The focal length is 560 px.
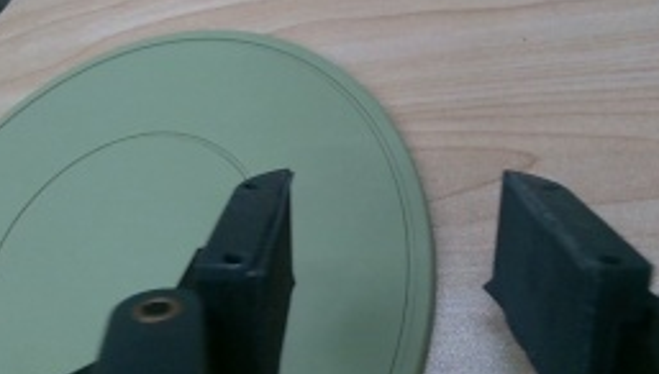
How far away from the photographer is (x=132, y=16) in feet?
0.649

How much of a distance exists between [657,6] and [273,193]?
0.119 meters

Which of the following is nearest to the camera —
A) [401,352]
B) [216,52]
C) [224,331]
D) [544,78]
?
[224,331]

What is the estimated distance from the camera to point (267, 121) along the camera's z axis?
0.155 metres

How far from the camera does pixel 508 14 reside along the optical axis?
15.5cm

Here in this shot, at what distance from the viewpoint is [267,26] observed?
0.584 feet

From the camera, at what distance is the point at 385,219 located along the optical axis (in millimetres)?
133

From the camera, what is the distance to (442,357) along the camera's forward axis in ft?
0.393

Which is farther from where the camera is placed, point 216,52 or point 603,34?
point 216,52

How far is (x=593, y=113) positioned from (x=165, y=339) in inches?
4.56

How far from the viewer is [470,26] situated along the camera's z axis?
15.7cm

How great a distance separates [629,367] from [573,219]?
0.021 m

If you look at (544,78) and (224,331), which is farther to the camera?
(544,78)

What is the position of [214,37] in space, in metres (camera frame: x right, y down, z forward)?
(-0.036, -0.047, 0.175)

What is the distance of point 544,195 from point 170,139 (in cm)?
11.0

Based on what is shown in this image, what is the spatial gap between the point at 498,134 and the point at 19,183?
0.140 m

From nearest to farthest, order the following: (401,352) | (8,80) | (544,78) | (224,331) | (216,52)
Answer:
1. (224,331)
2. (401,352)
3. (544,78)
4. (216,52)
5. (8,80)

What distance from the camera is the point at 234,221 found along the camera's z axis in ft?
0.278

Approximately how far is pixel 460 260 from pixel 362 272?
0.075 ft

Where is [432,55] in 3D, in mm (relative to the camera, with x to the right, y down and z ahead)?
(29, -37, 156)

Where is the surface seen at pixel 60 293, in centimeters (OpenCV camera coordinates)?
(-7.1, 2.8, 14.8)

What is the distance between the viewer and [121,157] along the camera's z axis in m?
0.163
